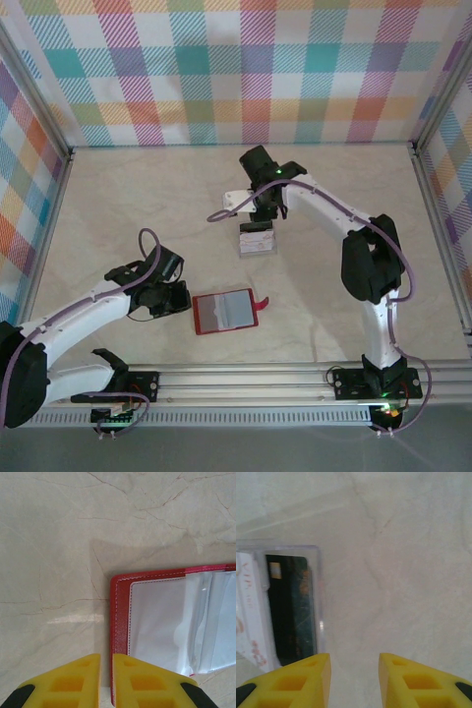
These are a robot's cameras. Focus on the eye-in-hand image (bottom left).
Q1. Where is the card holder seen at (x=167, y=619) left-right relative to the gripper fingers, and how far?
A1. Seen from the wrist camera, the card holder seen at (x=167, y=619) is offset from the fingertips by 46 mm to the right.

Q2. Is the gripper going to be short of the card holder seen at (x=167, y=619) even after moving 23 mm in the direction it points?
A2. yep

